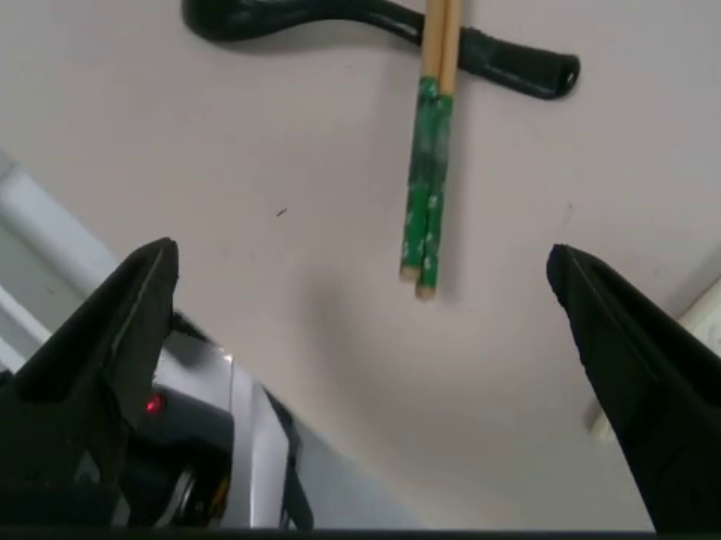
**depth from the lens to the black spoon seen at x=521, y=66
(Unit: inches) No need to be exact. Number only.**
8

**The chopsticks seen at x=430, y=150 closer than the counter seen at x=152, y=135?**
Yes.

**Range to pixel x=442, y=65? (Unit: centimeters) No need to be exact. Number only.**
19

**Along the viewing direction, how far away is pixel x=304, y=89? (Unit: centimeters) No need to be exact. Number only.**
21

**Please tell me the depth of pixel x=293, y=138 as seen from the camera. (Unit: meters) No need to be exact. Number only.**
0.21

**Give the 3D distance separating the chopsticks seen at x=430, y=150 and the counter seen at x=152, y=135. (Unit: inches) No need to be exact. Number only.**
5

